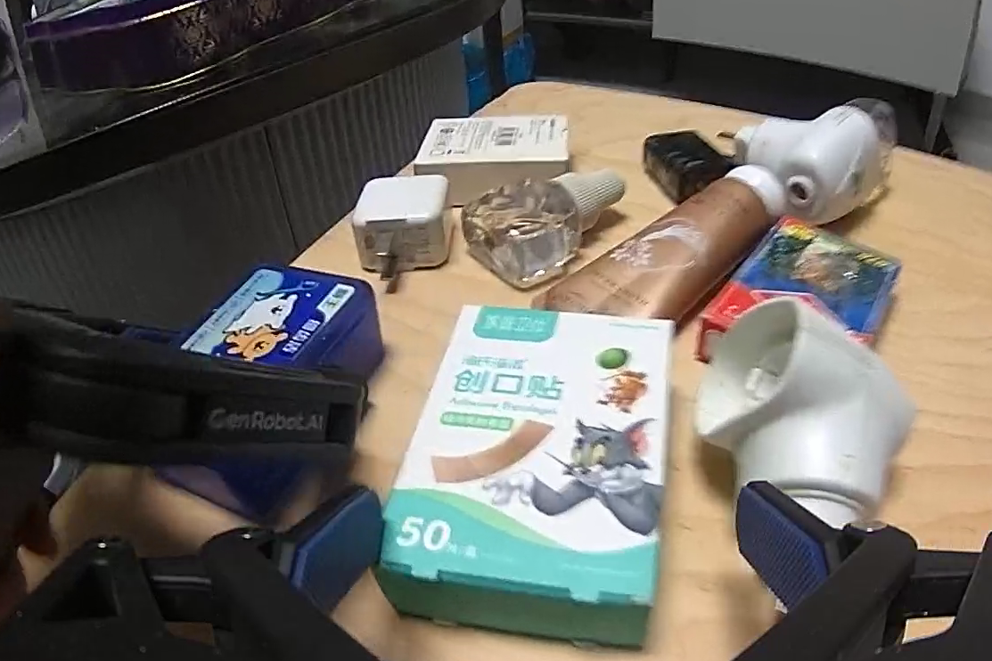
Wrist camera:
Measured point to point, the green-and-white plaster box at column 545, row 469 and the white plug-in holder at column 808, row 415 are 3 inches apart.
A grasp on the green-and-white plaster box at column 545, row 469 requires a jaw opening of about 3 inches.
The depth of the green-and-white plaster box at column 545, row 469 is 6 inches.
